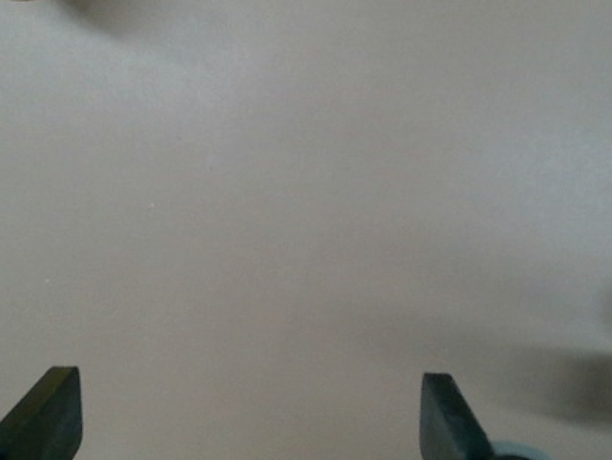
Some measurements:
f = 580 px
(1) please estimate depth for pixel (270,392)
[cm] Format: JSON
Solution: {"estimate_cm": 69.2}
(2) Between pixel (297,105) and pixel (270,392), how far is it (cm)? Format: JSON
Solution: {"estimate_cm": 33.4}
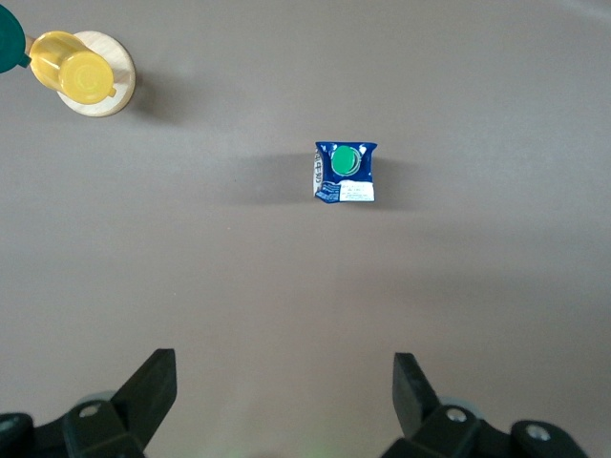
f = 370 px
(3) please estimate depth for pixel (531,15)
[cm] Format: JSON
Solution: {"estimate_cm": 57.0}
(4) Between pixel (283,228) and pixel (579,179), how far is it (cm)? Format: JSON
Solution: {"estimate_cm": 49.8}
